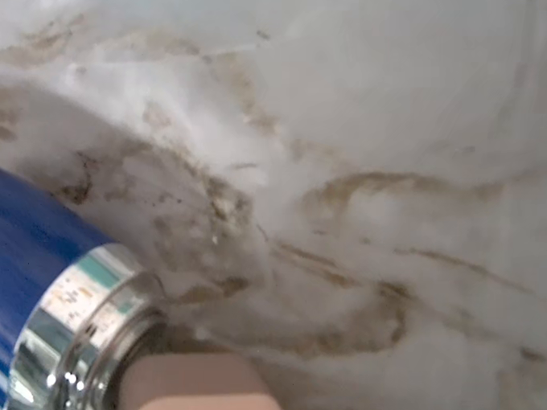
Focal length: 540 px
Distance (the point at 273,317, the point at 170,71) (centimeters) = 5.2
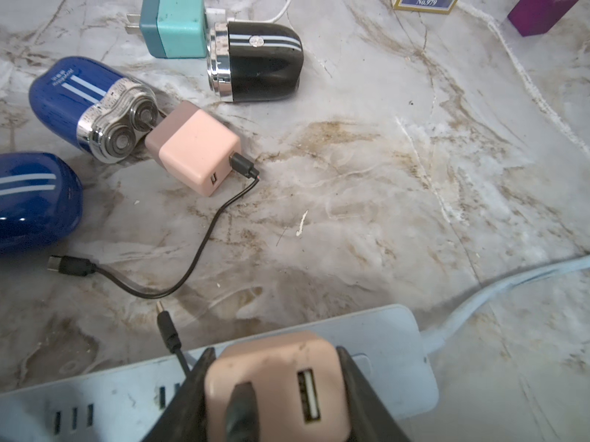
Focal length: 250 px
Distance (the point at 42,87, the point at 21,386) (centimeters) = 15.8
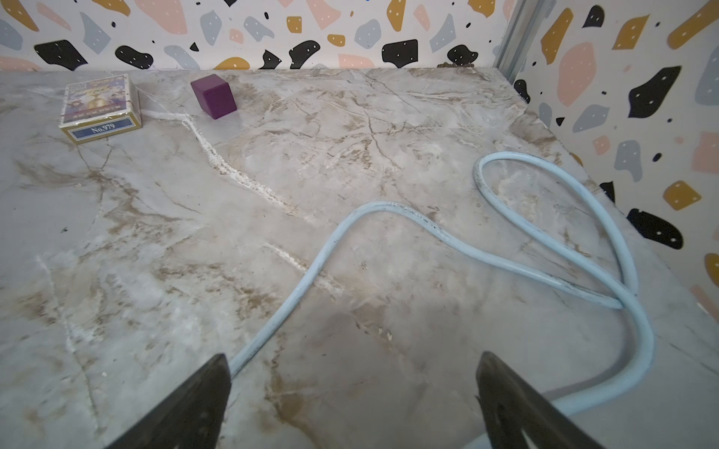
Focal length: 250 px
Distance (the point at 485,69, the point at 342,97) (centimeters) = 22.7
